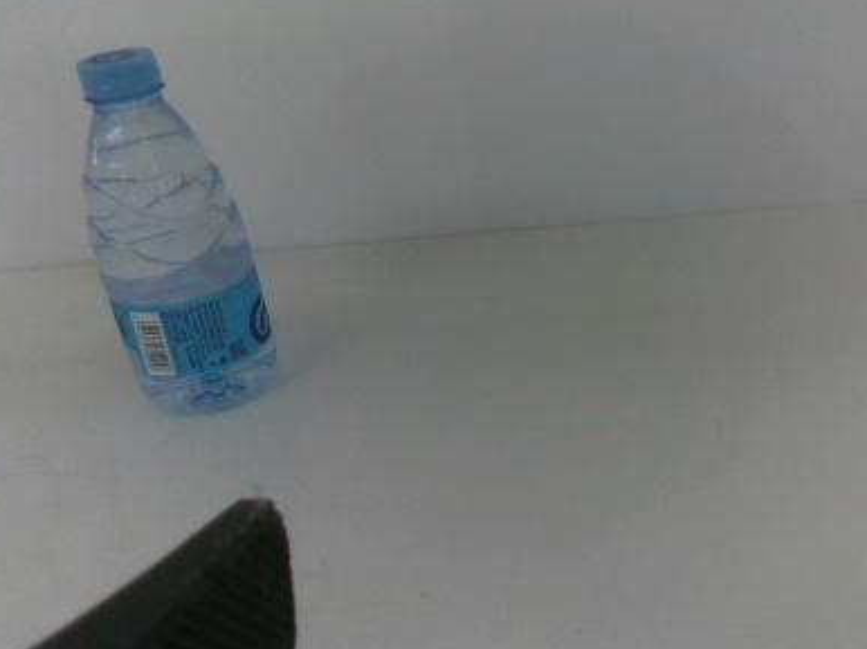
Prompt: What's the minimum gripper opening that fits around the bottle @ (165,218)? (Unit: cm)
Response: 6.3 cm

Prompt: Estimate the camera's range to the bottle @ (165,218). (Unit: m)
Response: 0.440 m

